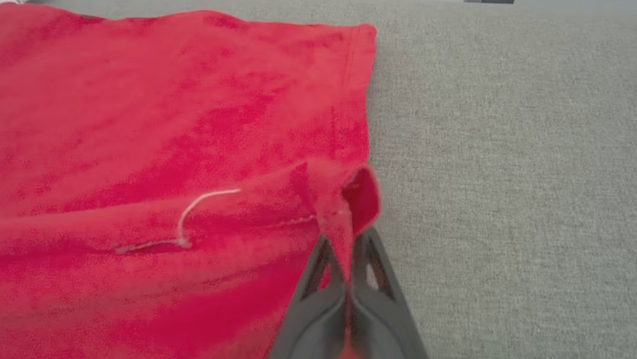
(1) How far from the camera would you say pixel (608, 321) is?
Solution: 6.8 inches
(2) What's the camera's distance to pixel (67, 156)?
Solution: 8.9 inches
(3) In this picture, how far from the camera is pixel (96, 128)?
Solution: 9.4 inches
